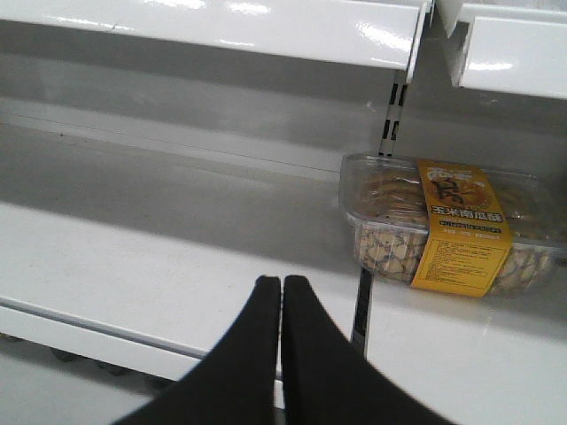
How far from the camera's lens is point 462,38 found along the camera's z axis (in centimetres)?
19.3

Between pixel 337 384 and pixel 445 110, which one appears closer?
pixel 337 384

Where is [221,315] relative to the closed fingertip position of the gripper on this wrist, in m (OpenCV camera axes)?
(-0.061, 0.086, 0.310)

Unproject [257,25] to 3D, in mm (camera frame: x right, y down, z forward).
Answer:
(-13, -87, 224)

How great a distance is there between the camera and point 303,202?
614 millimetres

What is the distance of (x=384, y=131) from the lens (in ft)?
1.986

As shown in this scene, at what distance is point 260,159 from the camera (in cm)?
67.8

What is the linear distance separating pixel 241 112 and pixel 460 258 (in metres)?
0.373

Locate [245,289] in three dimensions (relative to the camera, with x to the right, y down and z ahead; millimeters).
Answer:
(-40, 97, 462)

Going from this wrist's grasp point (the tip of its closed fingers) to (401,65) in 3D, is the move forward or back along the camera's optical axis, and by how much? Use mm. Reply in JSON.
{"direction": "forward", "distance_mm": 92}

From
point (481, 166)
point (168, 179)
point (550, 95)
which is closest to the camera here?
point (550, 95)

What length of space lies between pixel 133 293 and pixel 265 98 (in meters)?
0.325

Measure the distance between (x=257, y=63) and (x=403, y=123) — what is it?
0.215 metres

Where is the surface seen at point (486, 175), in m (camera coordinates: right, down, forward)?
(0.233, -0.025, 0.511)

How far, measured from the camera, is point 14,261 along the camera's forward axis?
18.92 inches

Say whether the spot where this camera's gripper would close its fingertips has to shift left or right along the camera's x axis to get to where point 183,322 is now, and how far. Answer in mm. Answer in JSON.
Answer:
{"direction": "left", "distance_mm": 95}

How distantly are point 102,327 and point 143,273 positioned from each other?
7.5cm

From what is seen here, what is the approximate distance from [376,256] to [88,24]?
0.336 m

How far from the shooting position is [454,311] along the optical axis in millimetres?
448

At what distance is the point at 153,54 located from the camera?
644 millimetres

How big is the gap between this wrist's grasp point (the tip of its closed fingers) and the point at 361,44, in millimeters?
146

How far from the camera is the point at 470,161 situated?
0.594 m

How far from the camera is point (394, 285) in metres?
0.475

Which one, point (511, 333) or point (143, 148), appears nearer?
point (511, 333)

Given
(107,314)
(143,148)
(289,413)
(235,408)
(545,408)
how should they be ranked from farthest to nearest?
1. (143,148)
2. (107,314)
3. (545,408)
4. (289,413)
5. (235,408)

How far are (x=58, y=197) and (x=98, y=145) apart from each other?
0.537 ft

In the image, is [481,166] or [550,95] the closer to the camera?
[550,95]
